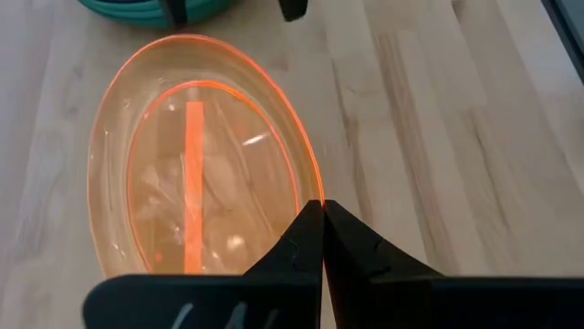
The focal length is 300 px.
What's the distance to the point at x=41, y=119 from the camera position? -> around 319 mm
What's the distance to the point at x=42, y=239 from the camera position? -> around 275 mm
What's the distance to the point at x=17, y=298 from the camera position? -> around 260 mm
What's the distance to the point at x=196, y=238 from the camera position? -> around 134 mm
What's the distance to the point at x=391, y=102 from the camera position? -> around 290 mm
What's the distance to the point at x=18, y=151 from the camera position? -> around 308 mm
